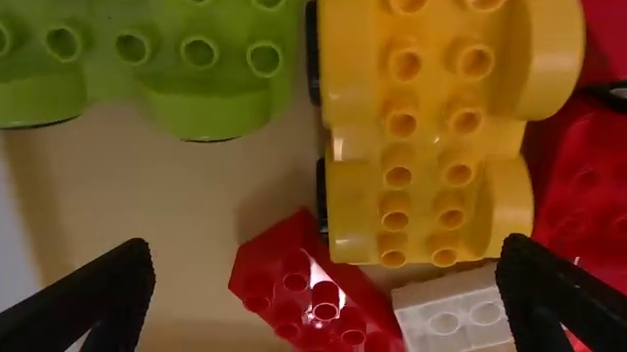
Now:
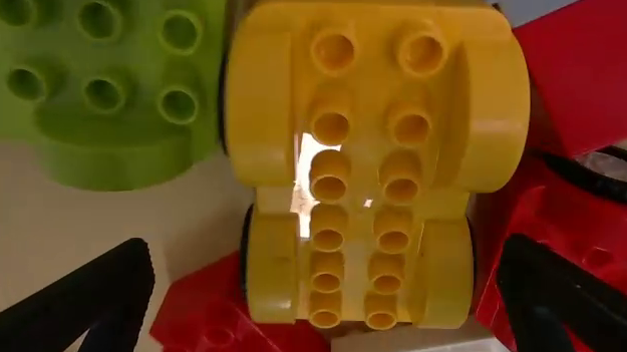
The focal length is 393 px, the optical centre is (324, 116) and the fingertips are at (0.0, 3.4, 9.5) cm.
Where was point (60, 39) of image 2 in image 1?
[165, 4]
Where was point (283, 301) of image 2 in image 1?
[360, 238]
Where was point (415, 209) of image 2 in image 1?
[477, 142]
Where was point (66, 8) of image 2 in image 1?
out of view
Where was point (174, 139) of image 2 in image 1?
[257, 94]
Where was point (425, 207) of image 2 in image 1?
[486, 140]
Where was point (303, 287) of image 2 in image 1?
[375, 227]
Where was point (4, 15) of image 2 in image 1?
out of view
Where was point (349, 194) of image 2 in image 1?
[418, 130]
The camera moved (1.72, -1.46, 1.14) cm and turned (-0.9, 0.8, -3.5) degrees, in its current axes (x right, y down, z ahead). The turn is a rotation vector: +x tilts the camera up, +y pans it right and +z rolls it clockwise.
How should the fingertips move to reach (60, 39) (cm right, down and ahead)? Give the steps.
Same point in image 1: (165, 4)
Lens distortion: small
Corrected for the turn = (165, 4) rotated by (0.9, -0.8, 3.5) degrees = (165, -13)
Shift in x = 165 - 60 = 105 px
Pixels from centre = 165 - 324 = -159 px
Depth = (focal length · move right - pixels from centre · move ahead) / shift = (393 · 1.72 - (-159) · 1.14) / 105 = (675.96 - (-181.26)) / 105 = 857.22 / 105 = 8.2 cm
Right of the camera = (x - centre x) · depth / focal length = (60 - 324) · 8.2 / 393 = -5.5 cm
Down from the camera = (y - centre y) · depth / focal length = (39 - 116) · 8.2 / 393 = -1.6 cm
From the fingertips = (right, down, depth) - fingertips = (-5.5, -1.6, 8.2) - (0.0, 3.4, 9.5) = (-5.5, -5.0, -1.3) cm
Between the fingers? no
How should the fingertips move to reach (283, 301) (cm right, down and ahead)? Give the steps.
Same point in image 1: (360, 238)
Lens distortion: small
Corrected for the turn = (360, 238) rotated by (0.9, -0.8, 3.5) degrees = (347, 233)
Shift in y = 233 - 301 = -68 px
Pixels from centre = 233 - 116 = 117 px
Depth = (focal length · move down - pixels from centre · move ahead) / shift = (393 · (-1.46) - 117 · 1.14) / (-68) = (-573.78 - 133.38) / (-68) = -707.16 / (-68) = 10.4 cm
Right of the camera = (x - centre x) · depth / focal length = (283 - 324) · 10.4 / 393 = -1.1 cm
Down from the camera = (y - centre y) · depth / focal length = (301 - 116) · 10.4 / 393 = 4.9 cm
From the fingertips = (right, down, depth) - fingertips = (-1.1, 4.9, 10.4) - (0.0, 3.4, 9.5) = (-1.1, 1.5, 0.9) cm
Between the fingers? maybe
